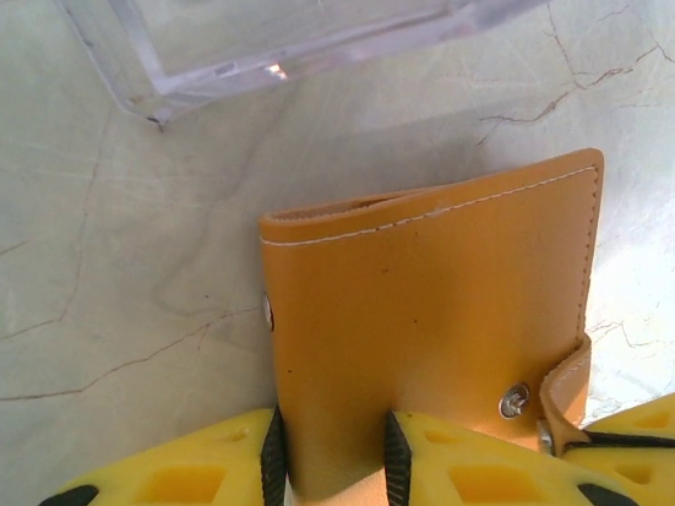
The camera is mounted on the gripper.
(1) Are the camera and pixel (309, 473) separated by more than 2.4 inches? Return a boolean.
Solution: True
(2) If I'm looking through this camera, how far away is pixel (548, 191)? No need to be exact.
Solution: ~4 inches.
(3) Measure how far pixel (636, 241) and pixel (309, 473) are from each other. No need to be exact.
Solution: ~5 inches.
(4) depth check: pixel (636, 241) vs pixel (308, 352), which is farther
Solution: Pixel (636, 241).
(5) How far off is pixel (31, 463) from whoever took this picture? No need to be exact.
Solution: ~3 inches.
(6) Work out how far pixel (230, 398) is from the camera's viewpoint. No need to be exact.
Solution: ~3 inches.
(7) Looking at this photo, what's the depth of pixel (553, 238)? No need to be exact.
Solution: ~4 inches.
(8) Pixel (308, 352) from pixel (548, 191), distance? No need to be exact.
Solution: ~2 inches.
